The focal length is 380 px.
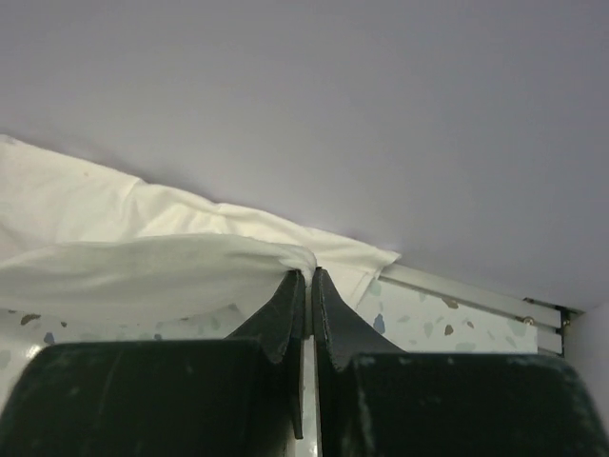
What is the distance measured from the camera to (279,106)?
0.301 meters

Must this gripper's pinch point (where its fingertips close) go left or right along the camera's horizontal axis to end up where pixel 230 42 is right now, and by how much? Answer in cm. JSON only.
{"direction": "left", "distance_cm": 5.7}

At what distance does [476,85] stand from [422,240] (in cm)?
18.6

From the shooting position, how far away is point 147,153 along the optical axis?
41.2cm

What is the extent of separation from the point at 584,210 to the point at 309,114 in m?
0.234

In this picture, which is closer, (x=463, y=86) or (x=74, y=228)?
(x=463, y=86)

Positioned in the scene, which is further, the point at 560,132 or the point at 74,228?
the point at 74,228

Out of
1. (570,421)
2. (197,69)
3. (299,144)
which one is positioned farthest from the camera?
(299,144)

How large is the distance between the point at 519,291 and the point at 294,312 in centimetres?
40.3

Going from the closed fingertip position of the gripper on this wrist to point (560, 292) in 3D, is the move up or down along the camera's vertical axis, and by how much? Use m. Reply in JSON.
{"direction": "down", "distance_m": 0.045}

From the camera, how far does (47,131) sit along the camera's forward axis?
435mm

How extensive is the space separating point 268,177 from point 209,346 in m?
0.357

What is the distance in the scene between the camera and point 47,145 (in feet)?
1.507

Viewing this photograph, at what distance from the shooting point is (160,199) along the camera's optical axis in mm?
465

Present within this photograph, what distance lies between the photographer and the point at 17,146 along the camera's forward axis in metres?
0.486

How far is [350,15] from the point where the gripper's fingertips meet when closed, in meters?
0.171

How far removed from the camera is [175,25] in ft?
0.874

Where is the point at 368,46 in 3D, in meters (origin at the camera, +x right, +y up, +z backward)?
(0.036, 0.121, -0.238)

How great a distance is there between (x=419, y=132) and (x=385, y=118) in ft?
0.090

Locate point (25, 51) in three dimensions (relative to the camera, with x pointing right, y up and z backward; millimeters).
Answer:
(-260, 165, -335)

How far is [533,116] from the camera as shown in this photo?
244 millimetres

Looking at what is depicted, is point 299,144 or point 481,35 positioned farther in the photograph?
point 299,144

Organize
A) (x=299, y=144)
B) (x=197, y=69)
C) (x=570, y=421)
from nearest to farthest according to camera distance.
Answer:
(x=570, y=421)
(x=197, y=69)
(x=299, y=144)

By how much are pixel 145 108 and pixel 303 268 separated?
291 mm

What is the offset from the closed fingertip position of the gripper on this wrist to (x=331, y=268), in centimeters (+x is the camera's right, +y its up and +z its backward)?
(2.4, -2.2, -29.0)

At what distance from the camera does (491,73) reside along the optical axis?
229 mm

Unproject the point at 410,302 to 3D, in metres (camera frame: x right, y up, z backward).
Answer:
(0.111, -0.076, -0.421)
